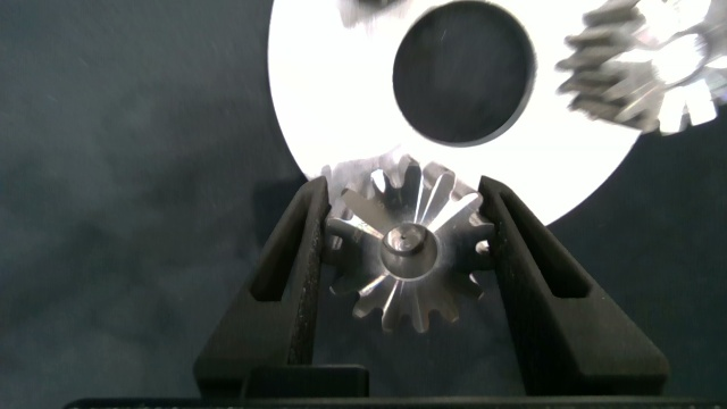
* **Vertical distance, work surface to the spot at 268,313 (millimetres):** 83
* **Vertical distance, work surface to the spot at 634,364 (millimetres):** 94
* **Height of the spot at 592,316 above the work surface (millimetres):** 84
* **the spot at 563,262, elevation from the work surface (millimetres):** 68
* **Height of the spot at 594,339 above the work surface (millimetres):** 89
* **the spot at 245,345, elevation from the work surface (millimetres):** 90
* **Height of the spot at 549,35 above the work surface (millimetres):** 0
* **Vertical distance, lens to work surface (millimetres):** 143
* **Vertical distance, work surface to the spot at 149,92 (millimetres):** 0
